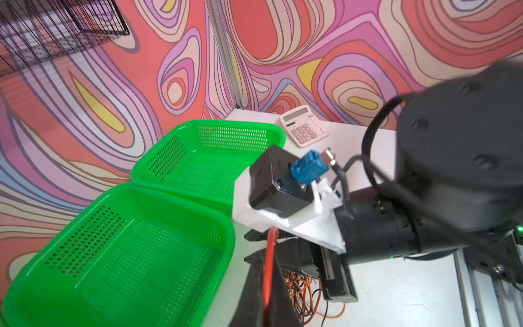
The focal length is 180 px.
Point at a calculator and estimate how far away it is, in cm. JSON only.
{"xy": [306, 128], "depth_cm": 61.2}
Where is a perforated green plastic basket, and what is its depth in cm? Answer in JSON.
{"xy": [193, 165], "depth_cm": 59.8}
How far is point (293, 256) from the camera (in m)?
0.15
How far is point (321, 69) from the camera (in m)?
0.61
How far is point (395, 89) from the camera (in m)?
0.55
